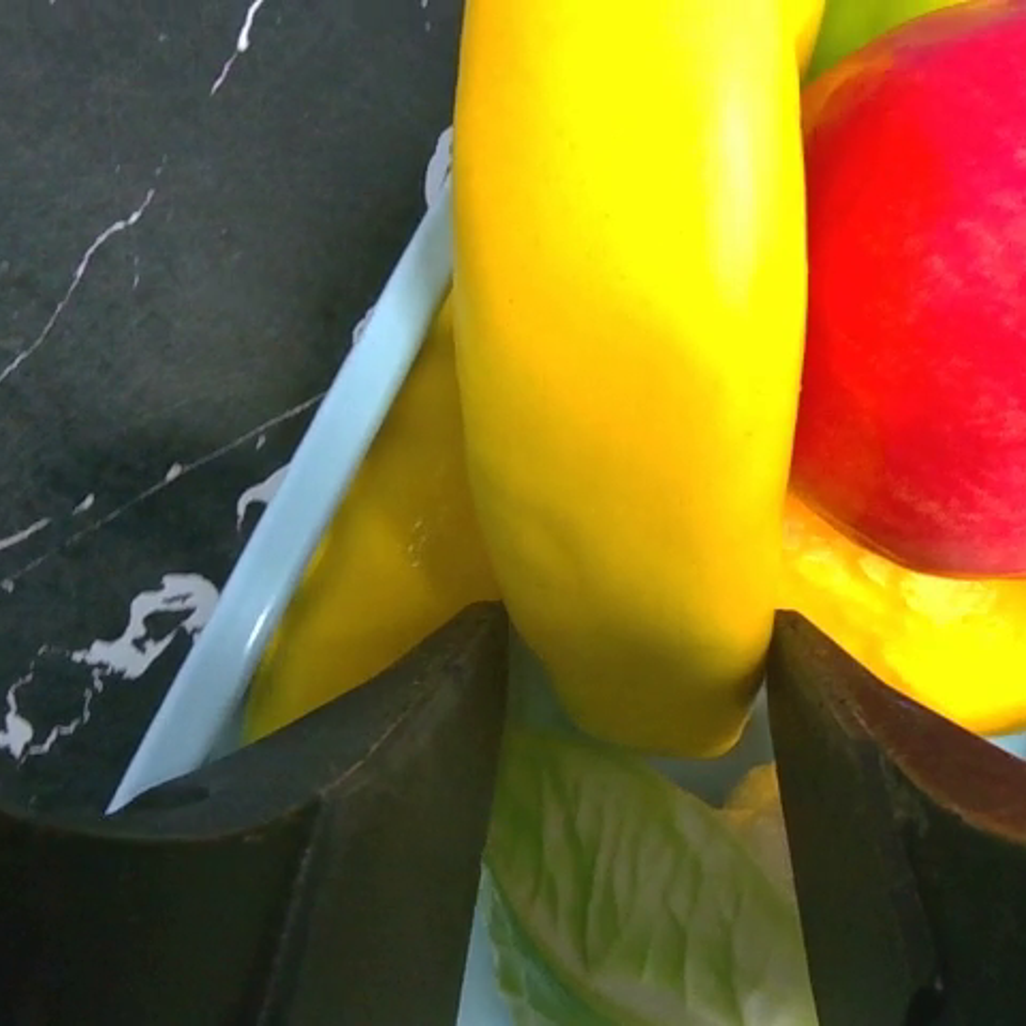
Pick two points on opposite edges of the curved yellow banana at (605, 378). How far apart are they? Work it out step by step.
Actual size ≈ 3.5 cm
Endpoints: (460, 378), (798, 378)
Size in the image = 798 − 460 = 338 px
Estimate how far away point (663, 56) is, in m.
0.077
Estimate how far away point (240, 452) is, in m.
0.166
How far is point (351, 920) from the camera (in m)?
0.075
